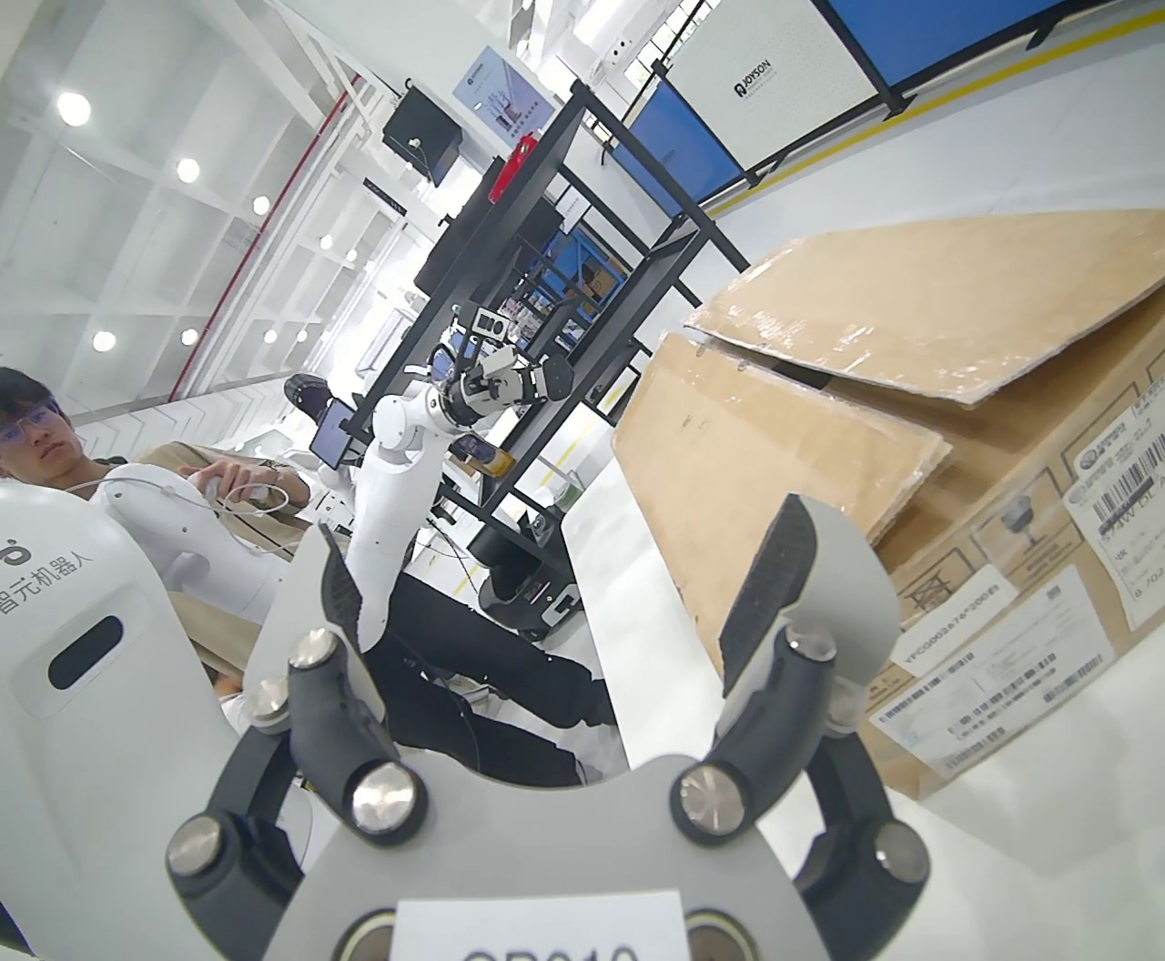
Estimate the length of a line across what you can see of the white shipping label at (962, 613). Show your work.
Real span ≈ 5.2 cm
Opposite edges: (900, 666), (1005, 578)
Span in pixels = √((1005 − 900)² + (666 − 578)²) = 137 px
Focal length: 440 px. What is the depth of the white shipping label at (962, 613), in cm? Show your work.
Depth = focal length × real span / span in pixels = 440 × 5.2 / 137 = 16.7 cm
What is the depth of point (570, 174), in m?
1.070
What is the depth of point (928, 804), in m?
0.226
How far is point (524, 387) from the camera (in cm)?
56.4
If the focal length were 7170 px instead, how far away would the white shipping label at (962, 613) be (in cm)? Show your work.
Depth = focal length × real span / span in pixels = 7170 × 5.2 / 137 = 272.1 cm
